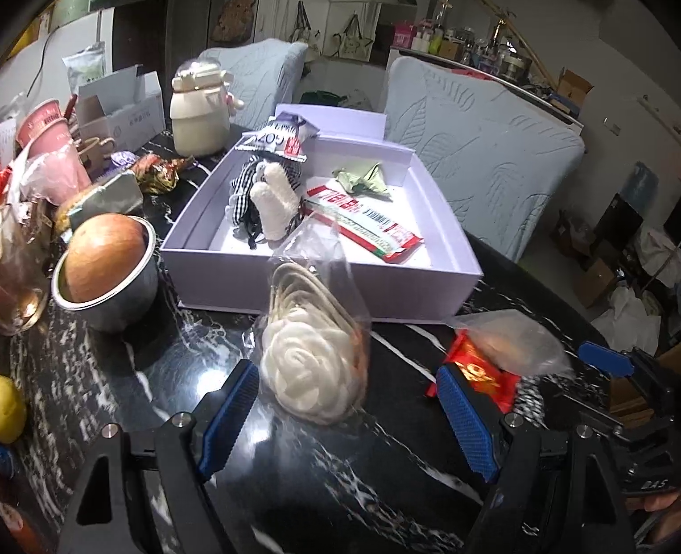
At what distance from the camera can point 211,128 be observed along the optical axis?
0.338m

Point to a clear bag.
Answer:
(313, 371)

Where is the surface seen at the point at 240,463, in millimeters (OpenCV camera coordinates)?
(-59, 107, 124)

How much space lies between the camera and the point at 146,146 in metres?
0.414

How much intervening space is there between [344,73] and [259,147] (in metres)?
2.170

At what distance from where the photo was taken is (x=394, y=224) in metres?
0.276

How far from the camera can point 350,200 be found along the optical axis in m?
0.297

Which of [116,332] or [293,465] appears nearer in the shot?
[293,465]

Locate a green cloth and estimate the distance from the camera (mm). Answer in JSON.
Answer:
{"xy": [363, 178], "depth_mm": 323}

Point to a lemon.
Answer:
(5, 414)

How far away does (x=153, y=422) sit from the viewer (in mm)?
127

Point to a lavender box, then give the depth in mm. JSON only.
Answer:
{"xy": [406, 291], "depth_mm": 183}

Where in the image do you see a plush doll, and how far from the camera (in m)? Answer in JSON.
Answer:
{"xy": [271, 196], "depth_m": 0.212}

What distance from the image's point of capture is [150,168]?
27.1 centimetres

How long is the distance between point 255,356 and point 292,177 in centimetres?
17.0

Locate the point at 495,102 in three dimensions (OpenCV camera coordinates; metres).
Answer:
(0.330, -0.382, 0.430)

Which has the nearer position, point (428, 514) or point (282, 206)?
point (428, 514)

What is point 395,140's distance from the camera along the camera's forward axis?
1.765ft

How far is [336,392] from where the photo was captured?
5.19 inches

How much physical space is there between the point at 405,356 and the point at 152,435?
0.553 feet

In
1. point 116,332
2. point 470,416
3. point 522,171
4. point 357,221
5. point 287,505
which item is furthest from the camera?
point 522,171

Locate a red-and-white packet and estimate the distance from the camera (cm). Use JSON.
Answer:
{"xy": [363, 220], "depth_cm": 27.1}

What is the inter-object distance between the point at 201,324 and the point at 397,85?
592 millimetres
